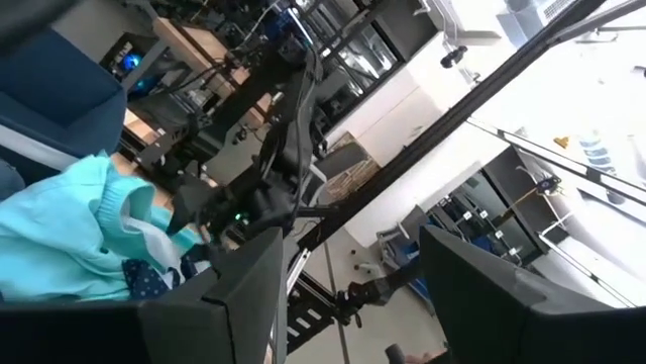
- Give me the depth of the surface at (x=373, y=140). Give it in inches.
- I'd say 185.2 inches.
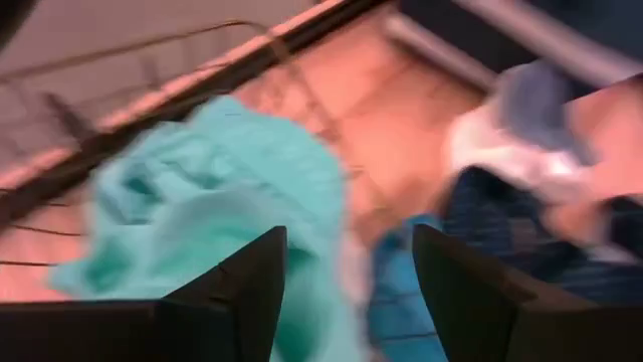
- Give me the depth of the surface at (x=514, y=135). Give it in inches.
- I'd say 14.6 inches.
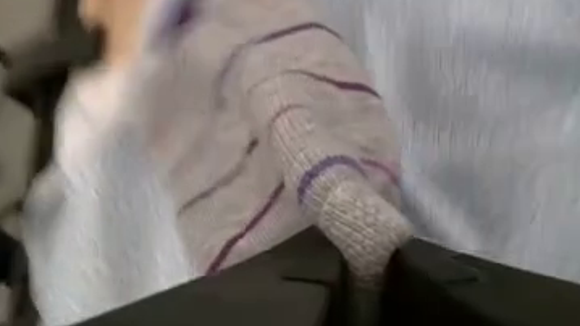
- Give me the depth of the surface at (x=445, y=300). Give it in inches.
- I'd say 2.3 inches.
